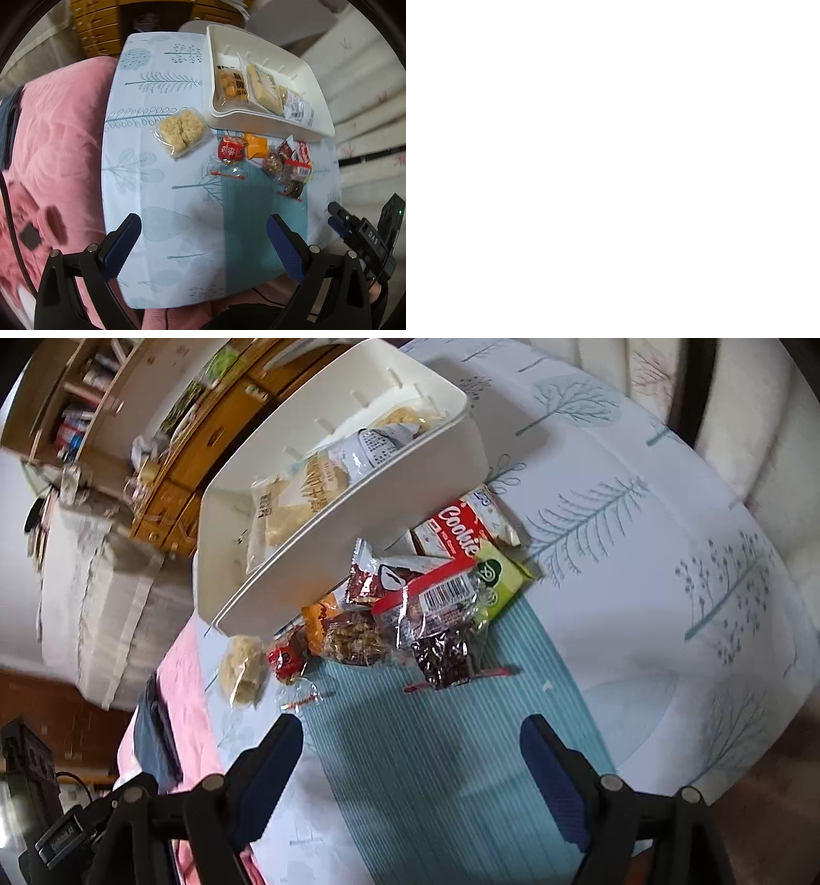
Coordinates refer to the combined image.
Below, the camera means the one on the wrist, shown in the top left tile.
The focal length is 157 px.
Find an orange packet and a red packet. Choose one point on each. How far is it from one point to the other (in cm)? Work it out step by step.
Orange packet: at (256, 146), depth ≈ 28.1 cm
Red packet: at (231, 151), depth ≈ 25.2 cm
Difference across the image ≈ 5.8 cm
Depth difference = 28.1 - 25.2 = 2.9 cm
Straight-line distance = √(difference across the image² + depth difference²) = √(5.8² + 2.9²) = 6.5 cm
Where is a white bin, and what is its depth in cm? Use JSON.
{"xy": [254, 119], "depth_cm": 22.8}
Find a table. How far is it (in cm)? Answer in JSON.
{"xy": [152, 190], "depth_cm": 24.1}
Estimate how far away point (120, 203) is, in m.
0.225
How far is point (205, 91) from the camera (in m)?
0.257
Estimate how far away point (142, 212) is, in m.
0.232
